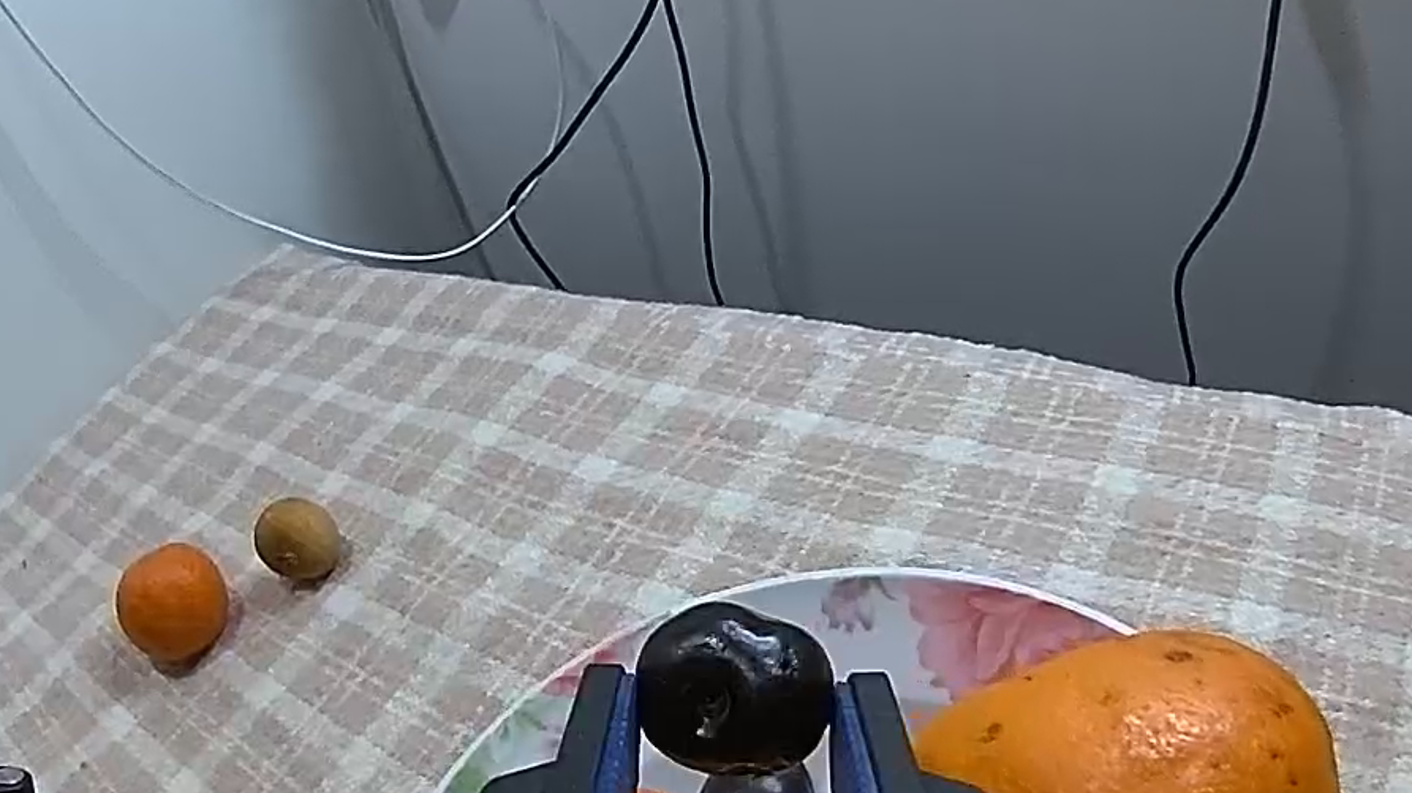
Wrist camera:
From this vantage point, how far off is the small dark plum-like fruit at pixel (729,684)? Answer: 0.114 m
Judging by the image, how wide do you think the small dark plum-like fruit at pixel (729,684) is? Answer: 0.024 m
